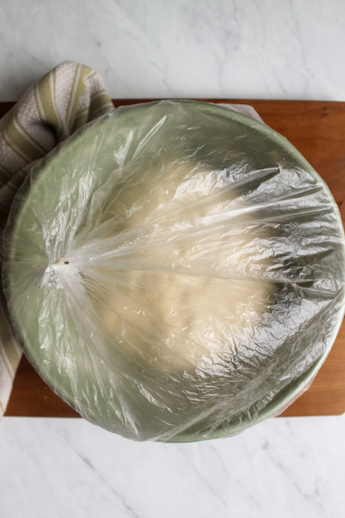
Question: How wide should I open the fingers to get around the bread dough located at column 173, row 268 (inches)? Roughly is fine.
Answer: 7 inches

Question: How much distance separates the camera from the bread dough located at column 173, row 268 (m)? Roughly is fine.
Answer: 0.38 meters

